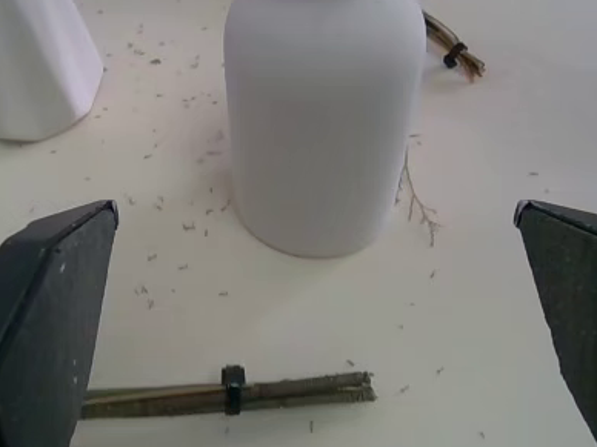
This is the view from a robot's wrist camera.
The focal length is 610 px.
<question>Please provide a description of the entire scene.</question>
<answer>A smooth white object with rounded shoulders stands on a pale surface between two dark gripper fingers, and part of another white object is visible at the upper left. Bundles of thin brown stems held by black bands lie in front of and behind the central object. Small dark fragments and a thin branching sprig are scattered over the surface.</answer>
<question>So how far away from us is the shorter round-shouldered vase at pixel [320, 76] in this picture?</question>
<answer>20.1 cm</answer>
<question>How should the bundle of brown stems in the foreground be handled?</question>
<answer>It should be grasped gently near the black band so that the thin stems do not snap.</answer>
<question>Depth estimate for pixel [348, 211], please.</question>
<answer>24.9 cm</answer>
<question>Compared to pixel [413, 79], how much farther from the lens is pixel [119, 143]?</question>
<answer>9.8 cm</answer>
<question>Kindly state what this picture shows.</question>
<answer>The picture shows a gripper's view of white, vase-like objects and banded bundles of brown stems on a pale surface strewn with small fragments.</answer>
